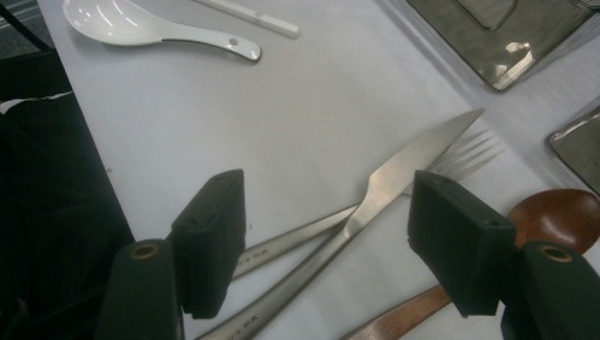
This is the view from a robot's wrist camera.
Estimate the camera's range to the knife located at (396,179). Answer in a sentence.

The range from the camera to the knife located at (396,179) is 189mm.

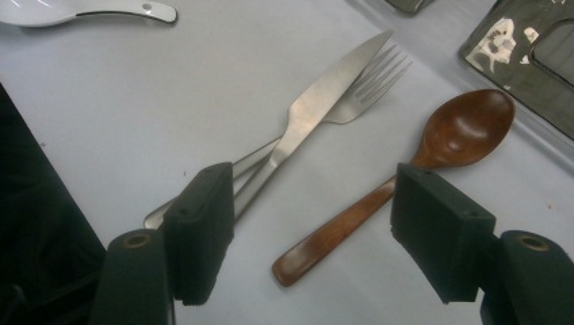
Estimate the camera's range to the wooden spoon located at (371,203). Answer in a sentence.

The range from the camera to the wooden spoon located at (371,203) is 172mm.

